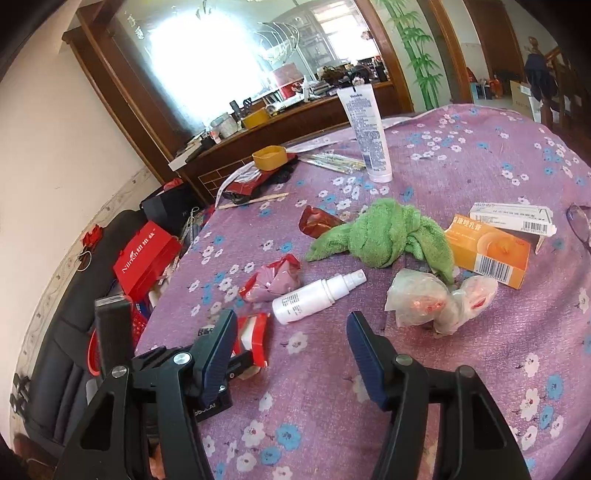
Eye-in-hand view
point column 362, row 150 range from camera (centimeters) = 31
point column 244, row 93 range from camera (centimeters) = 93
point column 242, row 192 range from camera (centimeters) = 45
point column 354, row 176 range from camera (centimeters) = 38
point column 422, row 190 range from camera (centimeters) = 28
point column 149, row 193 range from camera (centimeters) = 144
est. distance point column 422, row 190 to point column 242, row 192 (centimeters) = 34
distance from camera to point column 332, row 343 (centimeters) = 20
